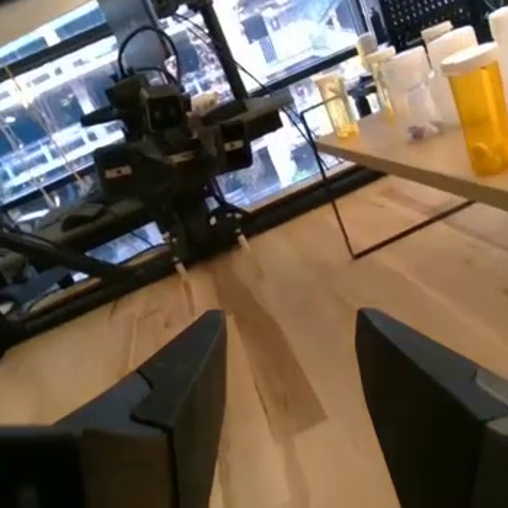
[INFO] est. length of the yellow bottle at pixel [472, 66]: 63 millimetres
